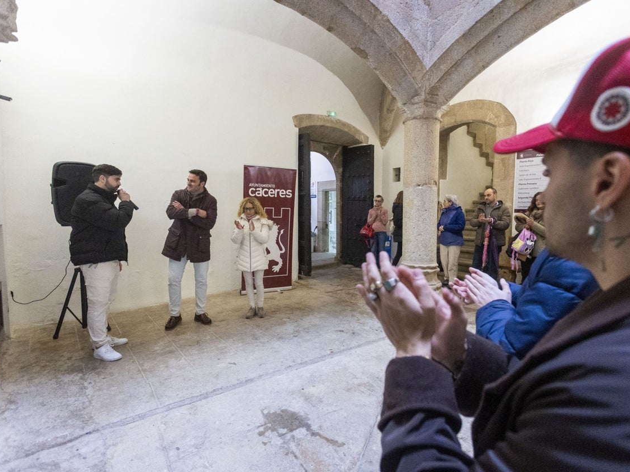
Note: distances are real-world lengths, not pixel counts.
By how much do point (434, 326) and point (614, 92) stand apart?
47 centimetres

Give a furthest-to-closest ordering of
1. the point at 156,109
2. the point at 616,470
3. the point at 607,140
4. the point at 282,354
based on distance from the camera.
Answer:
the point at 156,109 > the point at 282,354 > the point at 607,140 > the point at 616,470

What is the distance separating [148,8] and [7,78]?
177cm

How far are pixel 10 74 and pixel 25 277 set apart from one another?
2080 mm

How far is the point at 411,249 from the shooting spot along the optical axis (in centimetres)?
430

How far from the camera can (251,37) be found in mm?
5240

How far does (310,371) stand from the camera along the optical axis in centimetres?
278

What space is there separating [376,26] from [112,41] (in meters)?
3.06

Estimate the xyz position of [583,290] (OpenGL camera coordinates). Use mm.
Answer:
(733, -148, -952)

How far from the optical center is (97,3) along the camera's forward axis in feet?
13.4

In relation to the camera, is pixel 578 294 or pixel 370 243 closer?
pixel 578 294

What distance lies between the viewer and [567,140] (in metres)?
0.53

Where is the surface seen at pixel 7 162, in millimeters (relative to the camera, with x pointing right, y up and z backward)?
(-3113, 751, -3666)

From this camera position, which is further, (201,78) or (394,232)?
(394,232)

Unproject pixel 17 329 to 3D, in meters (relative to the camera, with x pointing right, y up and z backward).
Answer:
(-3.11, -0.98, -3.78)

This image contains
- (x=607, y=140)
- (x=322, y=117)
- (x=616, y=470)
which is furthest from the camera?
(x=322, y=117)

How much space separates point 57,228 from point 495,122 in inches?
235

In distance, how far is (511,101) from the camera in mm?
5138

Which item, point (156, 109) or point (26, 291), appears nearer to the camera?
point (26, 291)

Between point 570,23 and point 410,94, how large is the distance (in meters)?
2.50

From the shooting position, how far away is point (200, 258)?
152 inches

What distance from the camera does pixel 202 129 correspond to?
193 inches

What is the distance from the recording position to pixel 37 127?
381 cm
